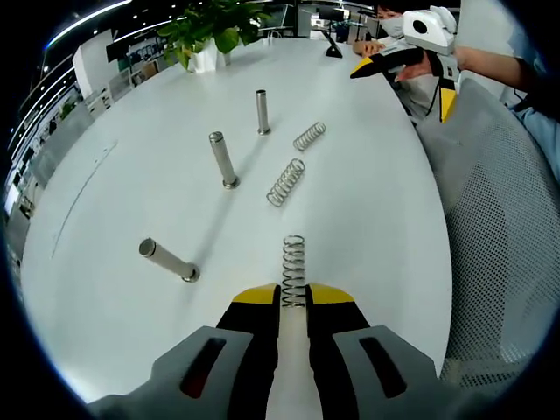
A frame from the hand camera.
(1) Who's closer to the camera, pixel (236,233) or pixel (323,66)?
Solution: Pixel (236,233).
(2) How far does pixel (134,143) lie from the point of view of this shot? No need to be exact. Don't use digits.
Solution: Twenty-four centimetres.
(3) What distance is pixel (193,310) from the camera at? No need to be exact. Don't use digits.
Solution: Eleven centimetres.
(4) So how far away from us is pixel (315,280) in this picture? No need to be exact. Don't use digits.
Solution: Thirteen centimetres.
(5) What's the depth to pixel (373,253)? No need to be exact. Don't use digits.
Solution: Fourteen centimetres.
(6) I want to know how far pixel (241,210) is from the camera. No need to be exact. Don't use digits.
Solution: Sixteen centimetres.
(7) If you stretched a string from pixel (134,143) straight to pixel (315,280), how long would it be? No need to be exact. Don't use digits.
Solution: Thirty-seven centimetres.
